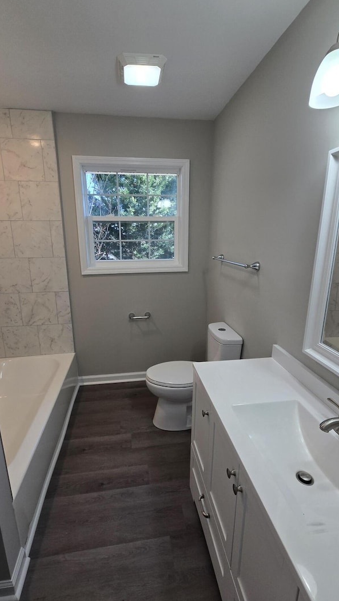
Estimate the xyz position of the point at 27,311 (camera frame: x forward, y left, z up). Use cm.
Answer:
(253, 123, -9)

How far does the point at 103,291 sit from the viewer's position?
262 cm

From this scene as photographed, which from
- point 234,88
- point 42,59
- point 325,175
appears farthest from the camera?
point 234,88

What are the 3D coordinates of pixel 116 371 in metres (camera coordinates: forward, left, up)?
(2.84, 0.51, -0.69)

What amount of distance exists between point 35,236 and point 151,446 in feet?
6.10

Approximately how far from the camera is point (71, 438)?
2.10 m

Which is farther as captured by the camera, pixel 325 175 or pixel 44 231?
pixel 44 231

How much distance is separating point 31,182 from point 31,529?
7.42ft

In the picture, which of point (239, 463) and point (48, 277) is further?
point (48, 277)

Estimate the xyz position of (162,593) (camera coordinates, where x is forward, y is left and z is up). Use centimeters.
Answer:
(120, 3, -122)

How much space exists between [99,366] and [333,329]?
7.20 ft

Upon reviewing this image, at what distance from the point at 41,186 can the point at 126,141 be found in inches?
30.2

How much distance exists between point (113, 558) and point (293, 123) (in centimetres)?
215

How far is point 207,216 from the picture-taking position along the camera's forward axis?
259 centimetres

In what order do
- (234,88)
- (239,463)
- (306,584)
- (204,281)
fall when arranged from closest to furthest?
1. (306,584)
2. (239,463)
3. (234,88)
4. (204,281)

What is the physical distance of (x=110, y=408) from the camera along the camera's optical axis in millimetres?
2434

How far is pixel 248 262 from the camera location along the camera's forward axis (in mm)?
1827

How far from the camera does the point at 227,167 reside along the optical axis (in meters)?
2.13

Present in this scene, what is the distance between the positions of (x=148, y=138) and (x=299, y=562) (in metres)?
2.63

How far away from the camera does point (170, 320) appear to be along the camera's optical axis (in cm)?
279

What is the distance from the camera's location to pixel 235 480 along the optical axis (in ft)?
3.08

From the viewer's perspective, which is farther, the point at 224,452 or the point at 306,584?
the point at 224,452

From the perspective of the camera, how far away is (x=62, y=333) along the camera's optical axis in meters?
2.63
